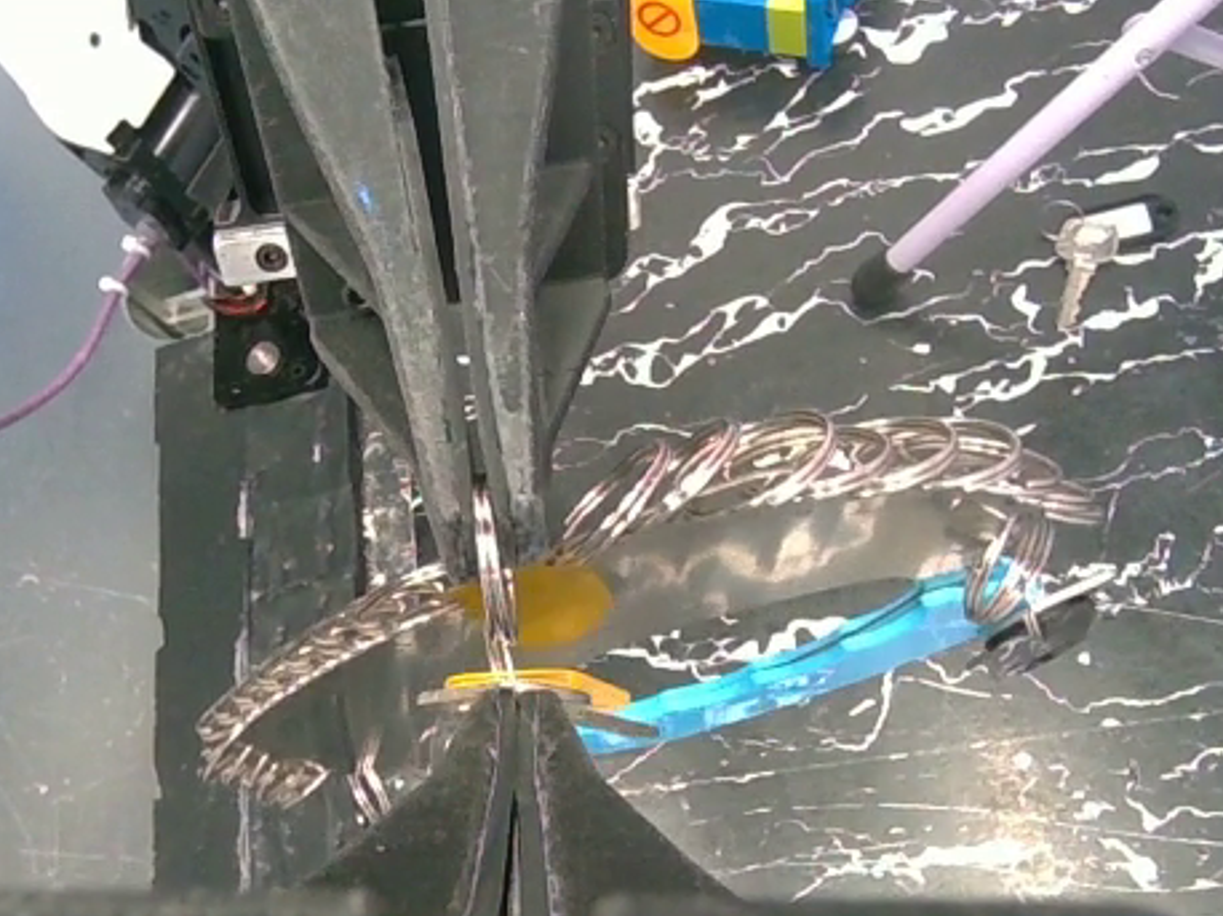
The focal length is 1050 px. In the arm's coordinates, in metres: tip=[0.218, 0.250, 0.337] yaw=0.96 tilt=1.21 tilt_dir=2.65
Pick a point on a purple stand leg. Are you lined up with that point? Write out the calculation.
Purple stand leg: pixel (959, 204)
Going straight down, the gripper lands at: (754, 860)
Error right in the picture ≈ 0.108 m
Error up in the picture ≈ 0.252 m
Picture right, in the arm's axes = (cos(yaw), sin(yaw)) = (cos(0.96), sin(0.96)) = (0.574, 0.819)
Picture up, in the arm's axes = (-sin(yaw), cos(yaw)) = (-0.819, 0.574)
Move = error right × picture right + error up × picture up = 0.108 × (0.574, 0.819) + 0.252 × (-0.819, 0.574) = (-0.144, 0.233) m
New position = tip + move = (0.218, 0.250) + (-0.144, 0.233) = (0.074, 0.483) m
Length of the move = √((-0.144)² + 0.233²) = 0.274 m
Lined up (within 0.02 m)? 0.274 ≥ 0.02, so no
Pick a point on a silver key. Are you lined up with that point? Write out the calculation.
Silver key: pixel (1082, 244)
Going straight down, the gripper lands at: (754, 860)
Error right in the picture ≈ 0.165 m
Error up in the picture ≈ 0.263 m
Picture right, in the arm's axes = (cos(yaw), sin(yaw)) = (cos(0.96), sin(0.96)) = (0.574, 0.819)
Picture up, in the arm's axes = (-sin(yaw), cos(yaw)) = (-0.819, 0.574)
Move = error right × picture right + error up × picture up = 0.165 × (0.574, 0.819) + 0.263 × (-0.819, 0.574) = (-0.121, 0.286) m
New position = tip + move = (0.218, 0.250) + (-0.121, 0.286) = (0.097, 0.536) m
Length of the move = √((-0.121)² + 0.286²) = 0.311 m
Lined up (within 0.02 m)? 0.311 ≥ 0.02, so no
